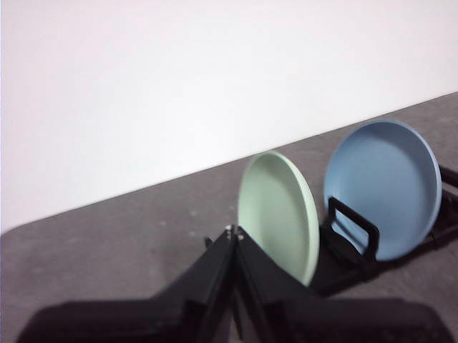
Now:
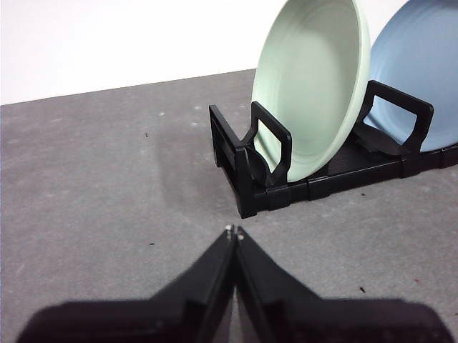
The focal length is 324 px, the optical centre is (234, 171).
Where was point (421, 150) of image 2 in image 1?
[377, 259]
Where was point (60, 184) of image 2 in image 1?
hidden
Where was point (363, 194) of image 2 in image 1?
hidden
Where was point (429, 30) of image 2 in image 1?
[370, 155]
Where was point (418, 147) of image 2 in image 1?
[374, 257]
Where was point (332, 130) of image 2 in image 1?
[302, 266]
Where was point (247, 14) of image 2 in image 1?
[227, 119]
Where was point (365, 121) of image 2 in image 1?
[333, 227]
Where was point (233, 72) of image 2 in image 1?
[220, 165]
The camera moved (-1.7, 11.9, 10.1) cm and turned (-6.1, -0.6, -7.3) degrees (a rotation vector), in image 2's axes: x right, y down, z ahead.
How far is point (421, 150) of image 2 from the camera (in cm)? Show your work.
Same point in image 1: (377, 259)
Lens distortion: small
Corrected for the turn = (377, 259) rotated by (6.1, 0.6, 7.3) degrees = (367, 240)
Parallax in y = 240 − 150 = 90 px
Pixels from centre = 240 − 171 = 69 px
Depth = (focal length × move down − pixels from centre × move ahead) / parallax = (324 × 11.9 − 69 × 10.1) / 90 = (3855.6 − 696.9) / 90 = 3158.7 / 90 = 35.1 cm
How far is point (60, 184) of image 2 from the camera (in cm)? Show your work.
Same point in image 1: hidden, so can't triangulate
Estimated depth ≈ 40.6 cm
